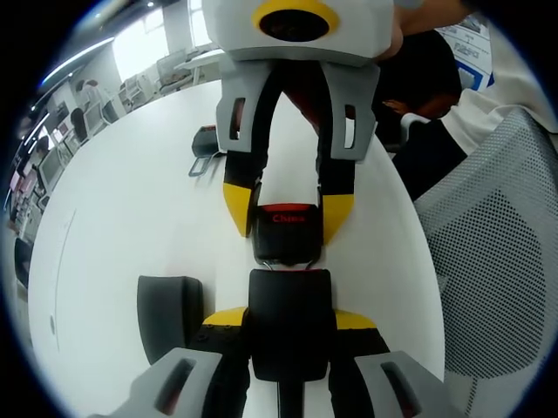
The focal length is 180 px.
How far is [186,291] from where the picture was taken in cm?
10.5

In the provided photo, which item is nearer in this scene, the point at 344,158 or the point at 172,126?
the point at 344,158

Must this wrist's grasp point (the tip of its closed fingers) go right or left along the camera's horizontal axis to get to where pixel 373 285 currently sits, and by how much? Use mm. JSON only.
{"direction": "right", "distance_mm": 68}

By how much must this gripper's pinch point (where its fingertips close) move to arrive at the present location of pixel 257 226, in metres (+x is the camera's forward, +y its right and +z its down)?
(0.016, -0.024, -0.055)

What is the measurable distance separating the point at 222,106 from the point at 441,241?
0.227 m

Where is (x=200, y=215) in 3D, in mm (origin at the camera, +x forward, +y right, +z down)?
(166, -84, -6)

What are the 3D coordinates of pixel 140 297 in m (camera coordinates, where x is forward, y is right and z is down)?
(0.097, -0.108, 0.056)

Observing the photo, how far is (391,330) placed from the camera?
11.2 cm

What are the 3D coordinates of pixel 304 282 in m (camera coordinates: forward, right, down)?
(0.101, 0.011, 0.035)

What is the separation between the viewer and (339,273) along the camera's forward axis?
0.456ft

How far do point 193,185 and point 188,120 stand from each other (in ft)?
0.604

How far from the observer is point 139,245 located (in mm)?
149

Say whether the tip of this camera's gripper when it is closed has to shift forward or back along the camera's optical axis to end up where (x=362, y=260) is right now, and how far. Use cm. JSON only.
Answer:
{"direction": "forward", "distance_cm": 2.8}

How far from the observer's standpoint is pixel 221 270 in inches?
5.52

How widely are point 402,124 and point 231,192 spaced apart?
670mm

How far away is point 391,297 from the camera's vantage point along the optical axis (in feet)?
0.415

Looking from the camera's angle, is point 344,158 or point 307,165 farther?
point 307,165

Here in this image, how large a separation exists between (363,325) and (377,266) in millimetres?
74

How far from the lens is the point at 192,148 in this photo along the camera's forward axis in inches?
7.66

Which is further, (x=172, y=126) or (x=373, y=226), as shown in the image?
(x=172, y=126)

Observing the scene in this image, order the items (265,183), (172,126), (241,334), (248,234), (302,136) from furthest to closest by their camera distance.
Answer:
1. (172,126)
2. (302,136)
3. (265,183)
4. (248,234)
5. (241,334)

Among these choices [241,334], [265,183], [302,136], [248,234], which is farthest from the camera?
[302,136]

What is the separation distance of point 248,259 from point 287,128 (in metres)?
0.188

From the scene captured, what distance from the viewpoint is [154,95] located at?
5.809 feet

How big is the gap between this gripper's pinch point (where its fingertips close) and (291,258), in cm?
3.5

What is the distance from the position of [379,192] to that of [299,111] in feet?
0.621

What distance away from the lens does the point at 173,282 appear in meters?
0.106
